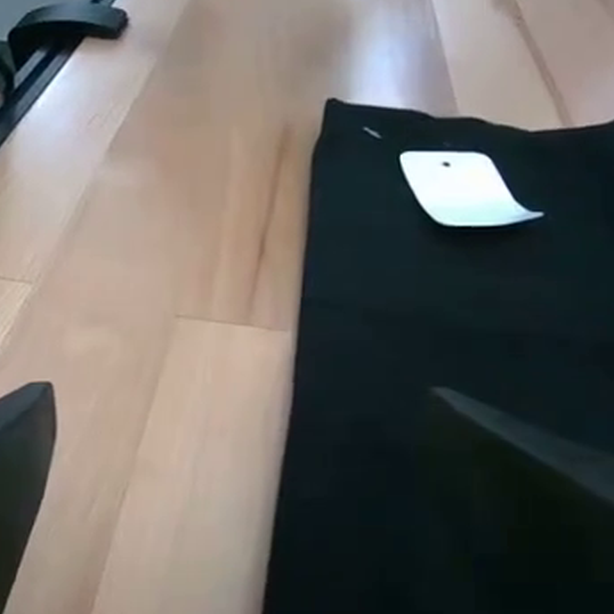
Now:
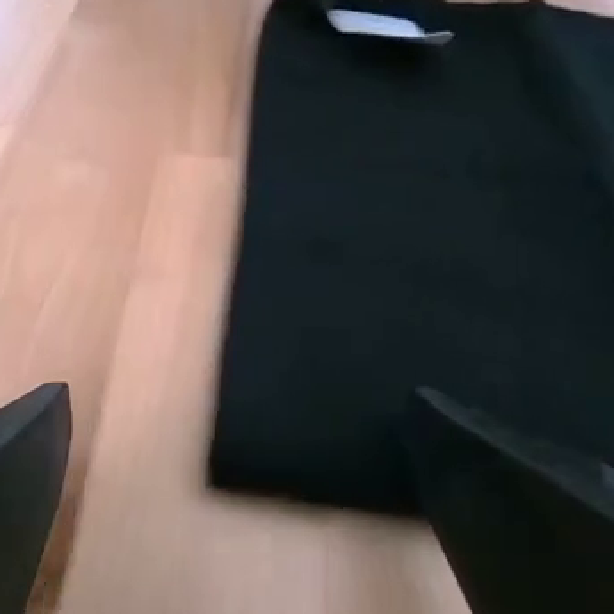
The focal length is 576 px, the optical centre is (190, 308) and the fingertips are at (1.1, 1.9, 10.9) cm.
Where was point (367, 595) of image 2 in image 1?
out of view
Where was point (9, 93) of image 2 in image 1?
[30, 251]
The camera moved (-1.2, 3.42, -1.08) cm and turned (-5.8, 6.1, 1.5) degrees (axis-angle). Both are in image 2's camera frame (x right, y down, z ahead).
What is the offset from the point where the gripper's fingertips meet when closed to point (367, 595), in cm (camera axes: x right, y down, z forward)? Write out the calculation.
In image 1: out of view, so can't triangulate
Depth ~ 10.5 cm
Right of the camera = (x - centre x) * depth / focal length = (367 - 190) * 10.5 / 576 = 3.2 cm
Down from the camera = (y - centre y) * depth / focal length = (595 - 308) * 10.5 / 576 = 5.2 cm
Offset = (right, down, depth) - fingertips = (3.2, 5.2, 10.5) - (1.1, 1.9, 10.9) = (2.1, 3.3, -0.4) cm
Would closing now pinch that exact spot? no
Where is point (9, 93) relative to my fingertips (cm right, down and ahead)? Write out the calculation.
In image 1: (30, 251)
Lens distortion: small
Corrected for the turn = (30, 251) rotated by (5.8, -6.1, -1.5) degrees = (-44, 193)
Parallax in y = 193 - 93 = 100 px
Pixels from centre = 193 - 308 = -115 px
Depth = (focal length * move down - pixels from centre * move ahead) / parallax = (576 * 3.42 - (-115) * (-1.08)) / 100 = (1969.92 - 124.2) / 100 = 1845.72 / 100 = 18.5 cm
Right of the camera = (x - centre x) * depth / focal length = (9 - 190) * 18.5 / 576 = -5.8 cm
Down from the camera = (y - centre y) * depth / focal length = (93 - 308) * 18.5 / 576 = -6.9 cm
Offset = (right, down, depth) - fingertips = (-5.8, -6.9, 18.5) - (1.1, 1.9, 10.9) = (-6.9, -8.8, 7.6) cm
Would closing now pinch that exact spot? no
